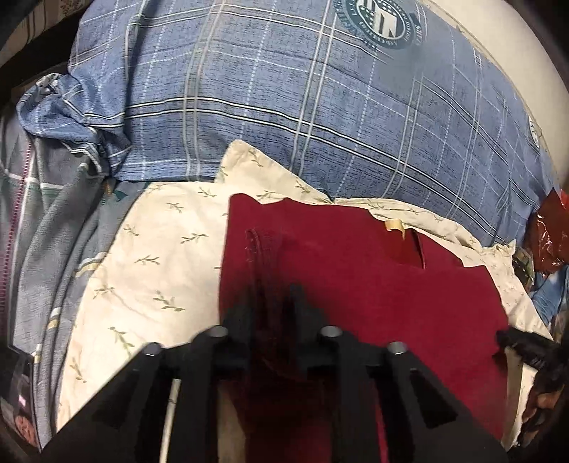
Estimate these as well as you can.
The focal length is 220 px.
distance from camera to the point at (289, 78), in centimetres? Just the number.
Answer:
22.5
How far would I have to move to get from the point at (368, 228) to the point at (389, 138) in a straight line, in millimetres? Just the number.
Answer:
143
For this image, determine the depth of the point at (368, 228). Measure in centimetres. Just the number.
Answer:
22.5
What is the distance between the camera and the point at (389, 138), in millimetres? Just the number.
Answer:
255
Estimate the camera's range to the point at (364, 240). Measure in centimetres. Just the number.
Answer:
20.4
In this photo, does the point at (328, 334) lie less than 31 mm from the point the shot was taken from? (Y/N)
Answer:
N
